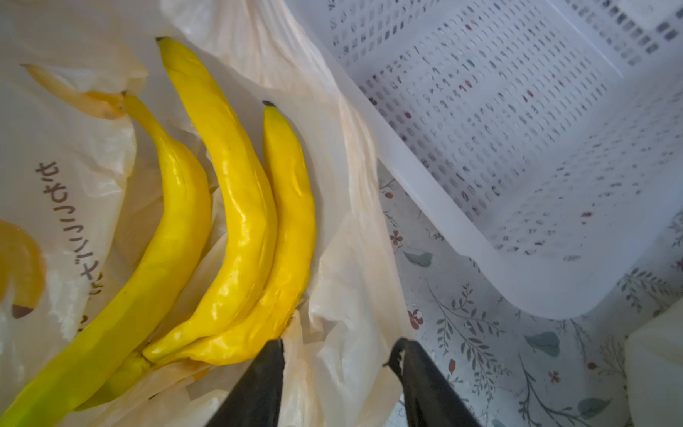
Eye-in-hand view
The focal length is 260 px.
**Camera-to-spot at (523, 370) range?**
Looks like 23.0 cm.

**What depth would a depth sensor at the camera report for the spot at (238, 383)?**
The spot at (238, 383) sits about 7.4 cm away.

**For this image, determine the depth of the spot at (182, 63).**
Approximately 16.3 cm.

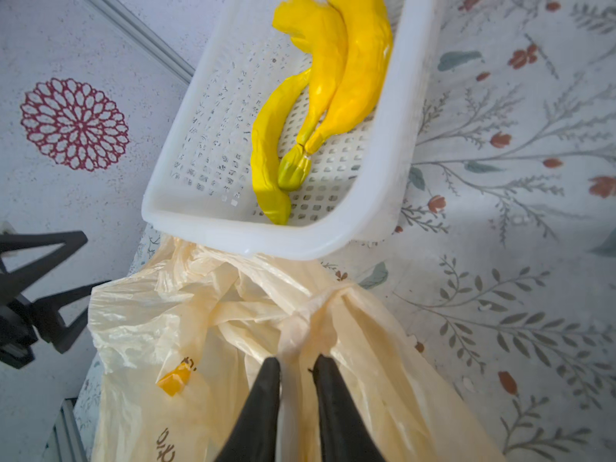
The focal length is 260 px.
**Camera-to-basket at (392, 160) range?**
Looks like 9.8 cm.

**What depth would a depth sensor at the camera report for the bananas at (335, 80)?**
The bananas at (335, 80) sits about 23.0 cm away.

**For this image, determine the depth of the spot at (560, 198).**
Approximately 14.6 cm.

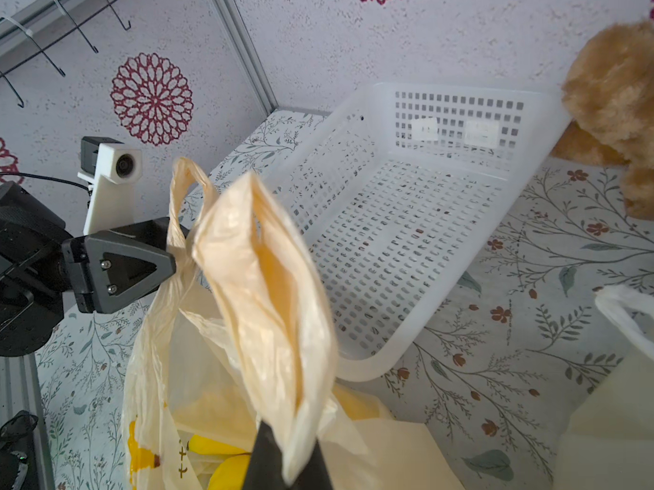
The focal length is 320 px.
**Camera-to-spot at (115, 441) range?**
Looks like 37.8 cm.

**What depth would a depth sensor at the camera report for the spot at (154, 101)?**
The spot at (154, 101) sits about 63.7 cm away.

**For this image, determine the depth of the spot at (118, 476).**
Approximately 35.2 cm.

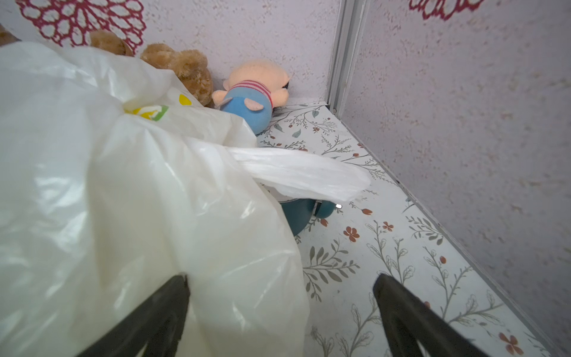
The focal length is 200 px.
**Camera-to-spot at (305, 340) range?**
Looks like 15.1 cm.

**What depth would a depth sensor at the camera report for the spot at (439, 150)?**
The spot at (439, 150) sits about 28.3 cm away.

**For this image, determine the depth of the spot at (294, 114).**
Approximately 42.1 cm.

